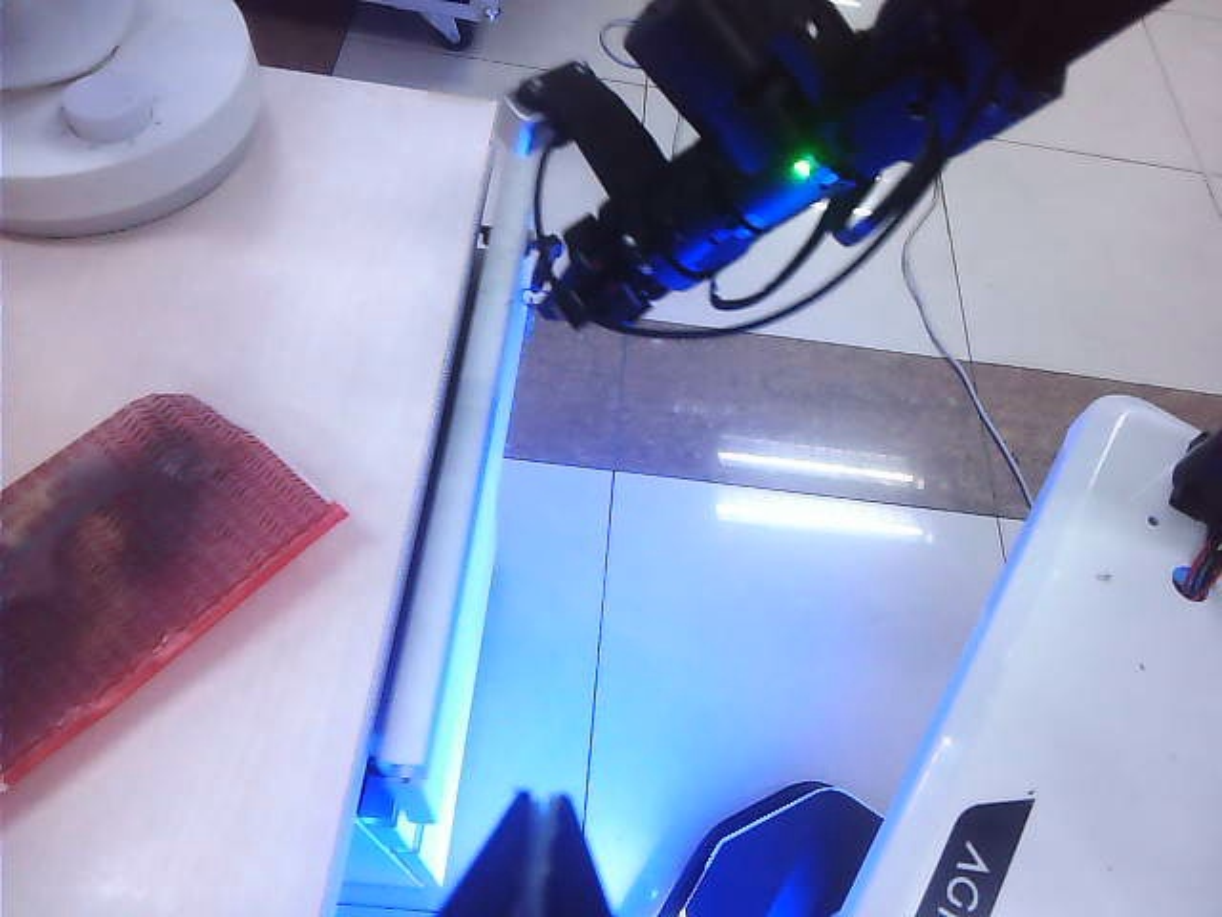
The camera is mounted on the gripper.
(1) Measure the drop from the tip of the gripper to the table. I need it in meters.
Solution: 0.301 m
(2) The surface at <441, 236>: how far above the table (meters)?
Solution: 0.000 m
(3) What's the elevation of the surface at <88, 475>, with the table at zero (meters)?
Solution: 0.032 m
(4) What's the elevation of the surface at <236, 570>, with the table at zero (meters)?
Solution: 0.024 m
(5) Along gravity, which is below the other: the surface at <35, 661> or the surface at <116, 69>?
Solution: the surface at <35, 661>
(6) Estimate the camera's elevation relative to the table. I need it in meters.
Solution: 0.402 m
